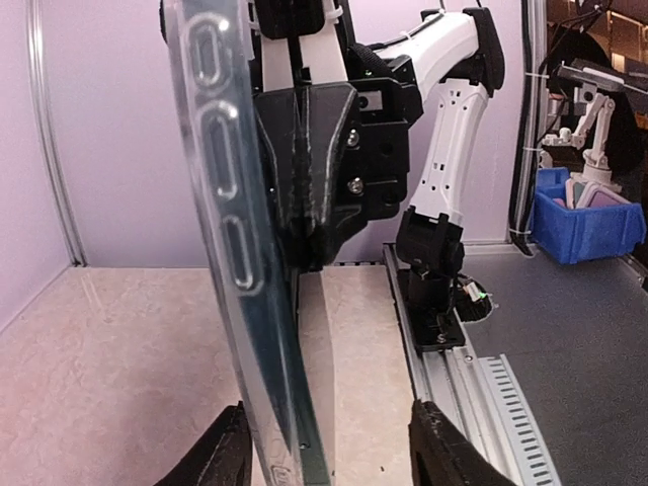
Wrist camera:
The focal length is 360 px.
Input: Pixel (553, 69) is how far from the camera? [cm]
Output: 53.2cm
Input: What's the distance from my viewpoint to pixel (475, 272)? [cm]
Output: 60.0cm
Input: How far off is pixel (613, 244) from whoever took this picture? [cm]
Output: 54.8cm
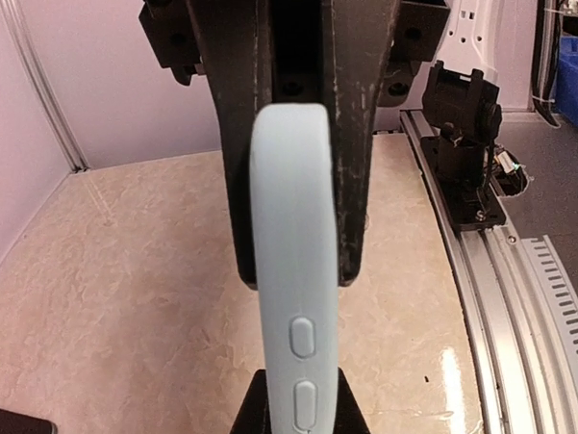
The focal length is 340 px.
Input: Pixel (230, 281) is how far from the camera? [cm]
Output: 35.8cm
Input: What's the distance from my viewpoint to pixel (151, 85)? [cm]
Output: 59.1cm
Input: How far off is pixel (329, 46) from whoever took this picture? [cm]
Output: 6.0cm
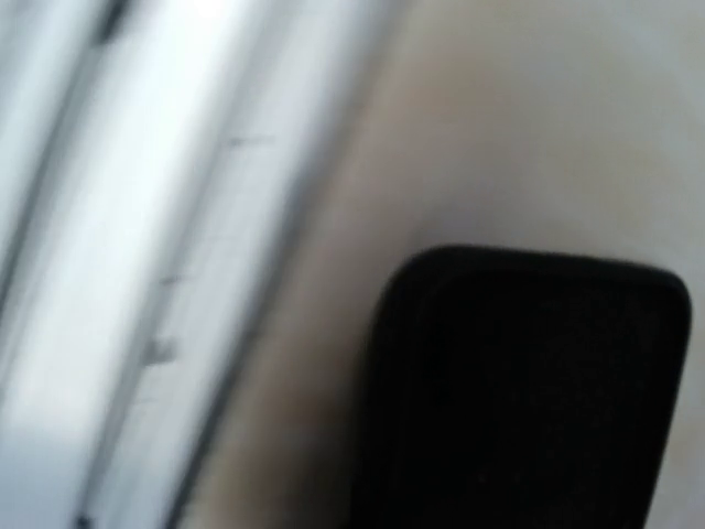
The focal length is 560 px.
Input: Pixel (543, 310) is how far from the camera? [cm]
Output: 11.1cm
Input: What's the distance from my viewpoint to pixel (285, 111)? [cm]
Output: 10.2cm
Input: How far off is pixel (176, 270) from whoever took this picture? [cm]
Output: 10.3cm
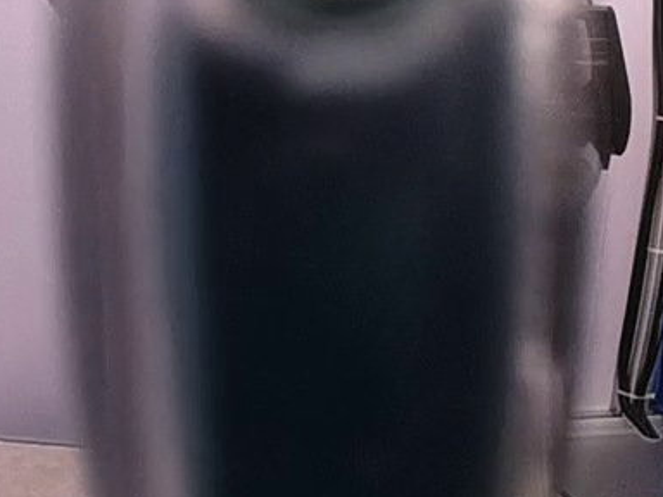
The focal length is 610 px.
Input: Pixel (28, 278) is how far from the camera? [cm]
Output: 62.0cm
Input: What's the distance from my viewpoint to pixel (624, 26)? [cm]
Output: 57.8cm
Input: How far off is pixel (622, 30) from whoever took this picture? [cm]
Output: 57.9cm
